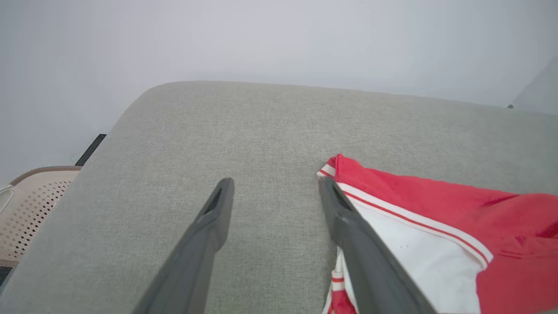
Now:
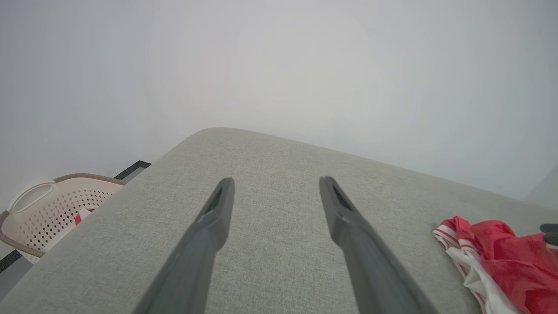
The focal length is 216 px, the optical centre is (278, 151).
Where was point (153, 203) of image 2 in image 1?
[93, 210]
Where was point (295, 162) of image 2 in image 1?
[257, 117]
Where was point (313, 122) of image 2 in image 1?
[277, 54]
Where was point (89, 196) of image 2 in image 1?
[57, 188]
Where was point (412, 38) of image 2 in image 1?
out of view
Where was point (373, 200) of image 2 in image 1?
[347, 148]
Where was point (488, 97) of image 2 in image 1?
out of view
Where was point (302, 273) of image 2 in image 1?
[270, 258]
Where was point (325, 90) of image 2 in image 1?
[284, 11]
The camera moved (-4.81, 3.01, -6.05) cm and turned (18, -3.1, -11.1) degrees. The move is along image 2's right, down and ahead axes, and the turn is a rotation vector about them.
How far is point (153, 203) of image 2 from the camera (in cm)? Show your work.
In image 1: (93, 210)
Lens distortion: too large to triangulate
Depth by eye ≈ 28.2 cm
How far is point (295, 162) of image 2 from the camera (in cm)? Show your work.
In image 1: (257, 117)
Lens distortion: small
Without the rotation = (257, 117) rotated by (-18, 3.1, 11.1) degrees = (269, 183)
Shift in x = 269 - 295 = -26 px
Pixels from centre = 269 - 278 = -9 px
Depth = (focal length * move right - pixels from centre * move ahead) / shift = (216 * (-4.81) - (-9) * (-6.05)) / (-26) = (-1038.96 - 54.45) / (-26) = -1093.41 / (-26) = 42.1 cm
